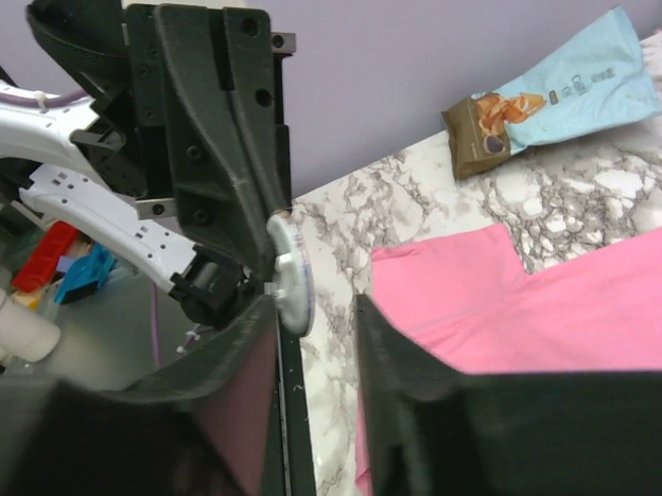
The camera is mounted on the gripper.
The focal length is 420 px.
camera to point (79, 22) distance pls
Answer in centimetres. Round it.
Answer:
Approx. 22 centimetres
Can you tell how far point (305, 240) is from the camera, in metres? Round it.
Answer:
Approx. 0.69 metres
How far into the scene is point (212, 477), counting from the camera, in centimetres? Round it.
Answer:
Approx. 6 centimetres
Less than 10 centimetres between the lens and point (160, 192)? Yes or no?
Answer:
No
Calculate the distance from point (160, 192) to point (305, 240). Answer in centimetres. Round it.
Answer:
Approx. 49 centimetres
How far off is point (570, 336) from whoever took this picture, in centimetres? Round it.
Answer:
Approx. 42 centimetres
